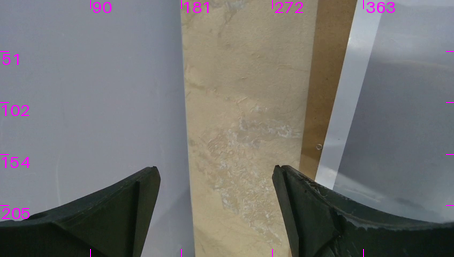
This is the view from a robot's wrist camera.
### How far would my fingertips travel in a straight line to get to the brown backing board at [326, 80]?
About 8.8 centimetres.

